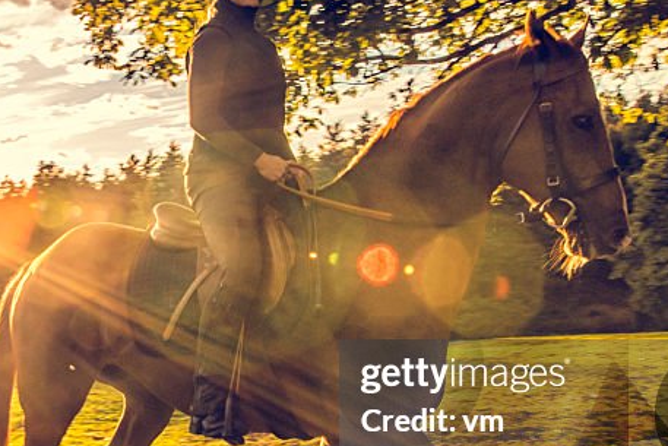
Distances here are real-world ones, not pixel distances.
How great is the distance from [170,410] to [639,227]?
36847 millimetres

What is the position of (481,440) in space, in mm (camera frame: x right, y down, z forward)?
(1877, 2859, 11434)

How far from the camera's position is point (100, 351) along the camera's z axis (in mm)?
5756

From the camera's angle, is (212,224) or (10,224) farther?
(10,224)

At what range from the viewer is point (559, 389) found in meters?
14.3

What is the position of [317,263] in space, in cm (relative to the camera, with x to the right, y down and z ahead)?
(-10, 24, 484)

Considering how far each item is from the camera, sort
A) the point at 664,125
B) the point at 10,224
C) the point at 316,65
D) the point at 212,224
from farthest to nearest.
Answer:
the point at 10,224
the point at 664,125
the point at 316,65
the point at 212,224

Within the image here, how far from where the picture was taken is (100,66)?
491 inches

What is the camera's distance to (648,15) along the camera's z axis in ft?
31.0

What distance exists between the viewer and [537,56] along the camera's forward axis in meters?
4.90

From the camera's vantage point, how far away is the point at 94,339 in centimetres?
575

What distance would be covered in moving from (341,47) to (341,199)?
5.69 meters

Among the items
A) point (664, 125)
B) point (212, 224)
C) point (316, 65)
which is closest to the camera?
point (212, 224)

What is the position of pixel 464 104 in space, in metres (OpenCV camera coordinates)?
(0.72, -0.68, 4.99)

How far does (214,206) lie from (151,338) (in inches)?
44.5

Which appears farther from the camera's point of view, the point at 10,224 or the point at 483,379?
the point at 10,224

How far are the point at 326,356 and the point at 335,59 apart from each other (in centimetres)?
654

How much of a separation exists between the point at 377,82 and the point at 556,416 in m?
5.40

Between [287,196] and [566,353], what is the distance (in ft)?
48.1

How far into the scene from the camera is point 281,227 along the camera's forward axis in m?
4.88

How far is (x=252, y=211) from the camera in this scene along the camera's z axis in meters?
4.84

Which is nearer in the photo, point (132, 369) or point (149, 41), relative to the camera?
point (132, 369)

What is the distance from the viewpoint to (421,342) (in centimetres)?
493
